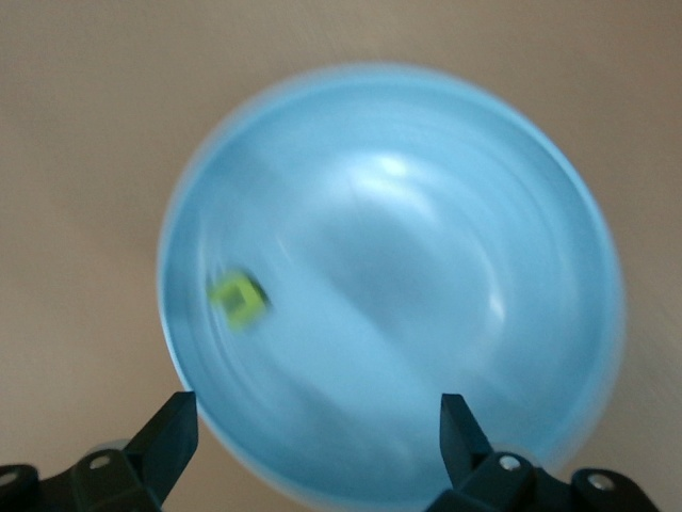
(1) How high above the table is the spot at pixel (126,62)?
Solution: ~0.0 cm
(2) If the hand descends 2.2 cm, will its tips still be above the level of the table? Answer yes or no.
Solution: yes
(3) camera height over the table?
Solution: ~19.4 cm
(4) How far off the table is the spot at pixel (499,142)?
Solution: ~1.8 cm
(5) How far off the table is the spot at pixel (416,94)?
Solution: ~2.0 cm
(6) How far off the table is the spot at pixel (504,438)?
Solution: ~1.6 cm
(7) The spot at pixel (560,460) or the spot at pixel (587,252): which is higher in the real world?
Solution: the spot at pixel (587,252)
